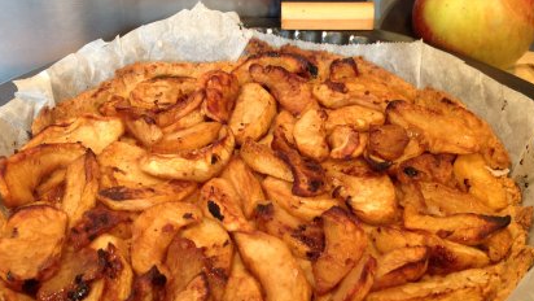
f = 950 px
length estimate for the wooden block (cm):
6
nearest to cam (the whole fresh apple at column 480, row 9|the apple tart at column 255, row 231):
apple tart
the wooden block depth (cm):
59
